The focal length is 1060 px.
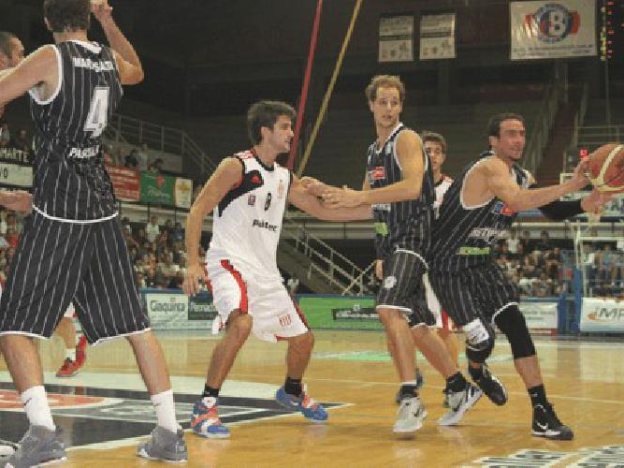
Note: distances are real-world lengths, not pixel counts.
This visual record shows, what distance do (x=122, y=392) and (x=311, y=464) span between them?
11.5 feet

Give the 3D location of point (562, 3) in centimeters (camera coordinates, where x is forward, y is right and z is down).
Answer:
(2428, 576, -530)

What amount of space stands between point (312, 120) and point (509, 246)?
888cm

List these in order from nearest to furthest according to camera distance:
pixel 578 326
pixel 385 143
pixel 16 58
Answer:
1. pixel 16 58
2. pixel 385 143
3. pixel 578 326

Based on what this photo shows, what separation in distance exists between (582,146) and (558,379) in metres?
19.8

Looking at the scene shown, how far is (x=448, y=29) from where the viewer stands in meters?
26.3

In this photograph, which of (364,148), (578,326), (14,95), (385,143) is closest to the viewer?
(14,95)

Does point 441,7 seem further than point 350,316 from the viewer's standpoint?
Yes

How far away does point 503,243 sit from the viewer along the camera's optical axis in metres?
26.2

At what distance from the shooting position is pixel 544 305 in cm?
2159

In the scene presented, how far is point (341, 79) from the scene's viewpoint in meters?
33.0

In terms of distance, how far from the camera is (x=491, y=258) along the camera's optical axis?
262 inches

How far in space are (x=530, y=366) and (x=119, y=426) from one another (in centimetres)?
242

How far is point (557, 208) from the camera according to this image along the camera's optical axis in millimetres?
6711

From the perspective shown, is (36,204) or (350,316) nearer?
(36,204)

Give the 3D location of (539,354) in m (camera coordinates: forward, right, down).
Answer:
(14.80, 3.19, 1.68)

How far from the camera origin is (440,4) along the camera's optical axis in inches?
1177

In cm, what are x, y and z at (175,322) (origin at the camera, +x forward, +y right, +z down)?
(2238, -290, 188)

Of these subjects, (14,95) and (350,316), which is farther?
(350,316)

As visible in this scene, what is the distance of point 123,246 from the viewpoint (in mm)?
4744

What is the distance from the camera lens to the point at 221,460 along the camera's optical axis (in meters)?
5.00

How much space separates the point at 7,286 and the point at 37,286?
0.45 ft

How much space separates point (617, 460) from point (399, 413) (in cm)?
139
